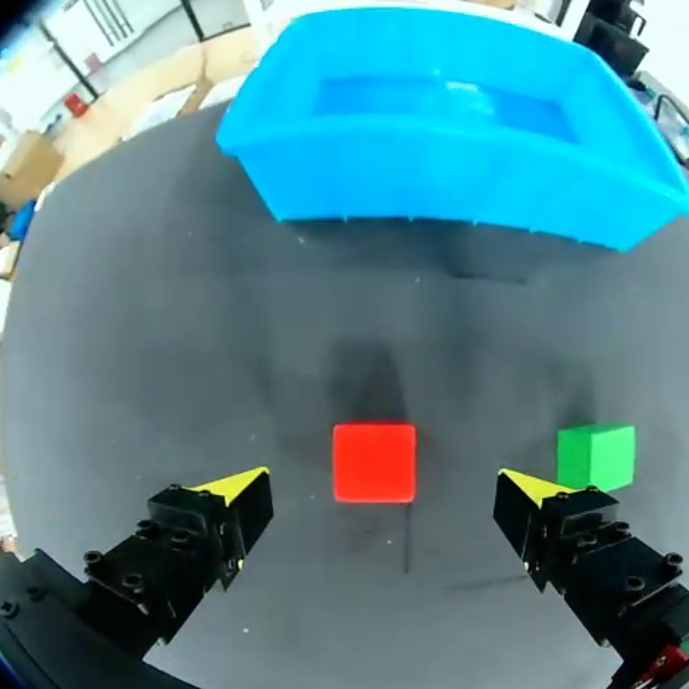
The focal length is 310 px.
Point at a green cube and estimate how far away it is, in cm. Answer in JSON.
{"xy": [594, 457], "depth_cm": 10.8}
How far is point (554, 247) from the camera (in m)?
0.151
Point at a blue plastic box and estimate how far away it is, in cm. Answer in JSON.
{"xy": [444, 193], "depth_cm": 12.7}
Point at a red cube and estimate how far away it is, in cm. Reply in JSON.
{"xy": [373, 463], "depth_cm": 10.8}
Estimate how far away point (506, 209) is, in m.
0.133
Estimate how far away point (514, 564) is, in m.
0.128
